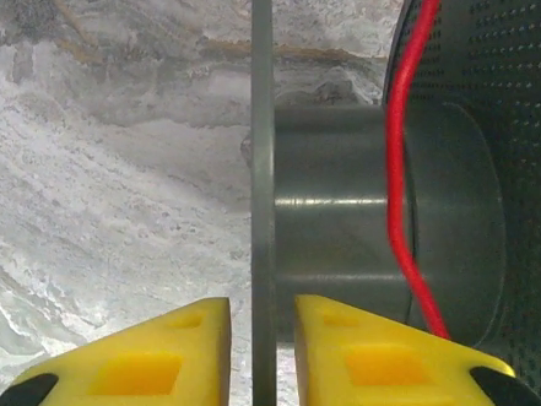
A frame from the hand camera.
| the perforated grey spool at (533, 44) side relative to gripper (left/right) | Right. |
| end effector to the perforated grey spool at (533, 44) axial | 4.7 cm. |
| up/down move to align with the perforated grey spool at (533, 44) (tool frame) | Up: 4.3 cm. |
